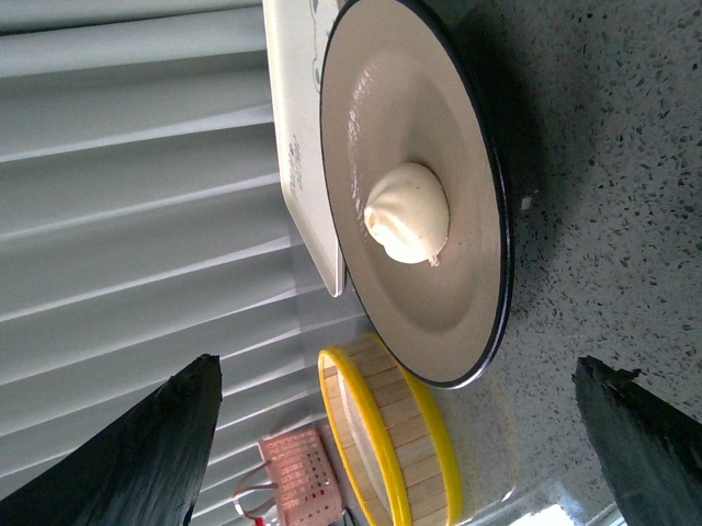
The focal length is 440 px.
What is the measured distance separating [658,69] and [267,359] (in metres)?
1.077

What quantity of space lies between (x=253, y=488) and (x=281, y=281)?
0.580 meters

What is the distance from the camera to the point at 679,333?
0.156 meters

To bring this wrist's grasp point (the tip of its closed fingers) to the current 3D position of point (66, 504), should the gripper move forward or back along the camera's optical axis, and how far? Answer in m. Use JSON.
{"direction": "back", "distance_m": 0.043}

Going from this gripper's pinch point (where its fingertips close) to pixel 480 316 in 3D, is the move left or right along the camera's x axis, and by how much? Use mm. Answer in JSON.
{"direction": "right", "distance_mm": 52}

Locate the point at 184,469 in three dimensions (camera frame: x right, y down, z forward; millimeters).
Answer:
(-32, 39, 84)

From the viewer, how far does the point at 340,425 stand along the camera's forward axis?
0.549 metres

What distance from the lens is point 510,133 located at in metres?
0.211

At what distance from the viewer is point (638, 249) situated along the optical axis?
0.162 m

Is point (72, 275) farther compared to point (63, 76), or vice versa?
point (72, 275)

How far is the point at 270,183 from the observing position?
0.796m

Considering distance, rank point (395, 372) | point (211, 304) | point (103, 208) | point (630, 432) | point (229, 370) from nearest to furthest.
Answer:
point (630, 432), point (395, 372), point (103, 208), point (211, 304), point (229, 370)

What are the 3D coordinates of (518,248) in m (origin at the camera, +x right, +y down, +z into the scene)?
(0.088, -0.011, 0.230)

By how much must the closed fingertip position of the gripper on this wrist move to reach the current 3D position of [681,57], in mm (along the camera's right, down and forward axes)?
(92, -87, 31)

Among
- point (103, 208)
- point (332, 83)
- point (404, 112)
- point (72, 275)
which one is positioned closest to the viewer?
point (404, 112)

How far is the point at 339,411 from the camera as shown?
1.796 feet

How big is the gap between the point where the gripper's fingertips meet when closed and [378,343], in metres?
0.356

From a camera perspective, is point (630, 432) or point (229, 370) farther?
point (229, 370)

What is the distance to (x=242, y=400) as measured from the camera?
46.58 inches

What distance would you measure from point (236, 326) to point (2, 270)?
44.5 centimetres

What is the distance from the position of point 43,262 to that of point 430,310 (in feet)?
2.425

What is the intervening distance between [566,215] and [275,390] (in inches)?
44.93

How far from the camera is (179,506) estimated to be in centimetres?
8.3

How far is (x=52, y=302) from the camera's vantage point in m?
0.741

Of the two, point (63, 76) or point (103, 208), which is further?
point (103, 208)

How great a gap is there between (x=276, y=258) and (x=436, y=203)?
0.739 metres

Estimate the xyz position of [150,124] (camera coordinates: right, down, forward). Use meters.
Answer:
(-0.294, -0.212, 0.636)
